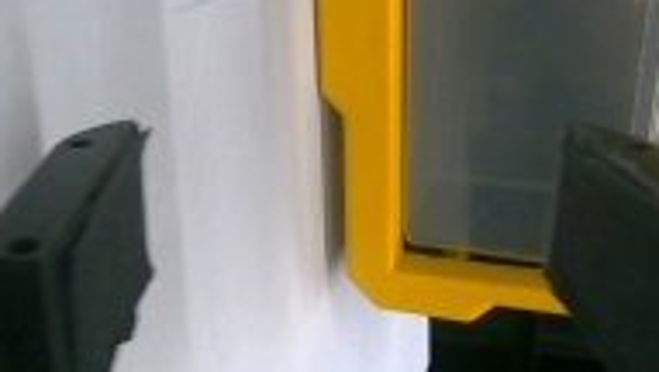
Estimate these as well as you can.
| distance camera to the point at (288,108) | 216 mm |
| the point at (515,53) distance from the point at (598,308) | 146 mm |
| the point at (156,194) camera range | 151 mm |
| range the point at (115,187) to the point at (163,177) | 74 mm |
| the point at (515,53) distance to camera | 227 mm |
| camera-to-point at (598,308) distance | 93 mm |
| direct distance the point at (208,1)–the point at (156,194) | 46 mm |
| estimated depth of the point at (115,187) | 80 mm |
